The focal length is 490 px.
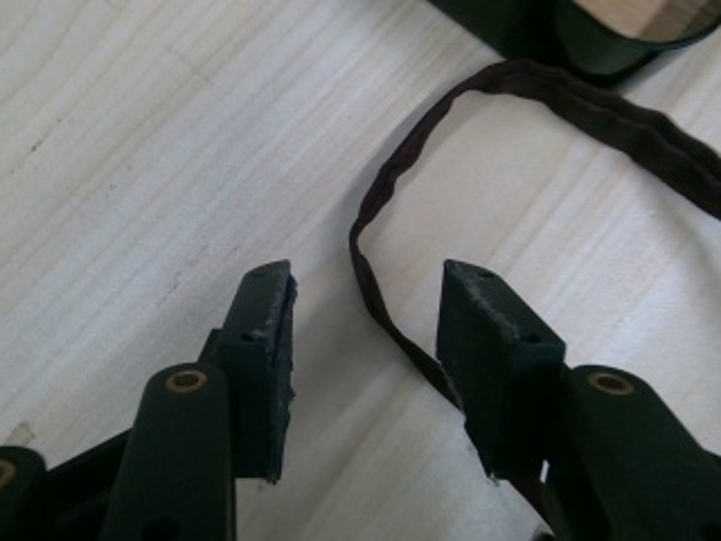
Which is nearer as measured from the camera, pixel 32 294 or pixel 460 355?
pixel 460 355

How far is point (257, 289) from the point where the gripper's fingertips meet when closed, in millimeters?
32

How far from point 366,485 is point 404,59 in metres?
0.117

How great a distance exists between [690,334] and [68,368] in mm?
166

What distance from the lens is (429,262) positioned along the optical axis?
5.25 inches

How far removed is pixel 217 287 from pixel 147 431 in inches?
2.92

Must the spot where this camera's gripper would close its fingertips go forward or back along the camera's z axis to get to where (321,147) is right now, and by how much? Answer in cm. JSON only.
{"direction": "forward", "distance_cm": 2.3}

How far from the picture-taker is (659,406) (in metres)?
0.066

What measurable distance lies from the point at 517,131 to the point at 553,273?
0.040 metres

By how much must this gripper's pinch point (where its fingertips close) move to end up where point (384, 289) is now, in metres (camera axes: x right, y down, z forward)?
(0.004, -0.001, 0.019)

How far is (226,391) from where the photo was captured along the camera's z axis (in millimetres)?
67

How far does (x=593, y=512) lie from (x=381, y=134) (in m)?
0.104

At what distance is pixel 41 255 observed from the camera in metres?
0.129

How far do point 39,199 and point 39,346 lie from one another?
41 millimetres

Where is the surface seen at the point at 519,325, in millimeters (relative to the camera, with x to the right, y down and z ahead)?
(24, 8, 77)

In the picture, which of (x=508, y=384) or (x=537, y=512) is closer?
(x=508, y=384)

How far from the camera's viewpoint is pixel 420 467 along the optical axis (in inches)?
4.99

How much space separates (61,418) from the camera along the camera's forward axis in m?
0.124

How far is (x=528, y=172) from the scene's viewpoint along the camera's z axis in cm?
13.8

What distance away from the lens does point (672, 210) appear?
138 millimetres

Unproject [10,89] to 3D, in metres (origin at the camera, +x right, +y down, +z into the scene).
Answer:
(-0.102, -0.053, 0.134)

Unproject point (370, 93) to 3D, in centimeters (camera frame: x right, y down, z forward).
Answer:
(0.3, -5.0, 13.8)

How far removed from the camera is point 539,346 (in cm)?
7.2

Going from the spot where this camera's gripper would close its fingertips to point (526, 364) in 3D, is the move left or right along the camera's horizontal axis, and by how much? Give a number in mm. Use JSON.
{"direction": "right", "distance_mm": 22}
